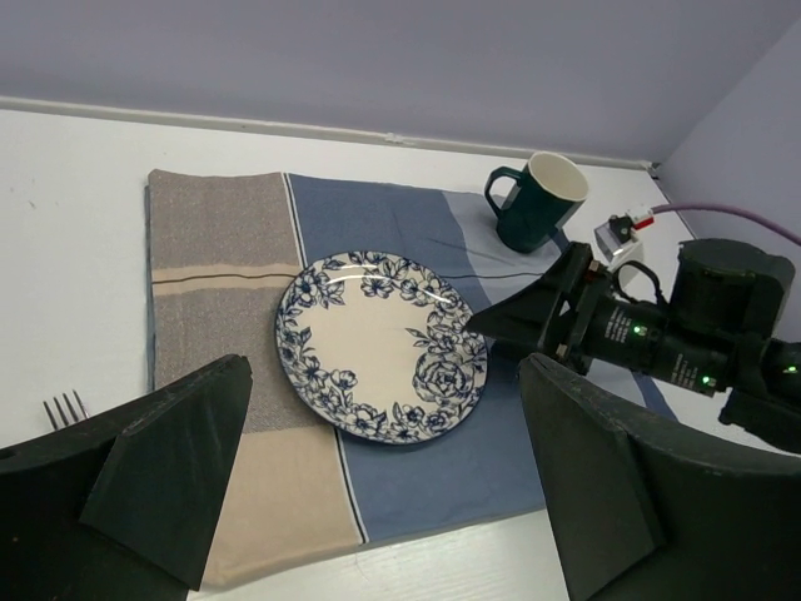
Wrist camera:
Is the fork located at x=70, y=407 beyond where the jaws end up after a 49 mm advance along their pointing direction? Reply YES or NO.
YES

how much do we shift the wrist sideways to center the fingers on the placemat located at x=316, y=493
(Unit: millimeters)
left by 65 mm

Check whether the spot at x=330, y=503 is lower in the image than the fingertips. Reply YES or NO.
YES

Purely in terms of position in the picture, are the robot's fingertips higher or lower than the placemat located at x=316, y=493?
higher

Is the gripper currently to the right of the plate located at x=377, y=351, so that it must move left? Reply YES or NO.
YES

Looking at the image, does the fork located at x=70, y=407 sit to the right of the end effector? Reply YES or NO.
NO

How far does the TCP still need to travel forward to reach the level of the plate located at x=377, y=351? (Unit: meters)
approximately 0.190 m

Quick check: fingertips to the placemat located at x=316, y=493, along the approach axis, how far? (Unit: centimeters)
approximately 4.9 cm

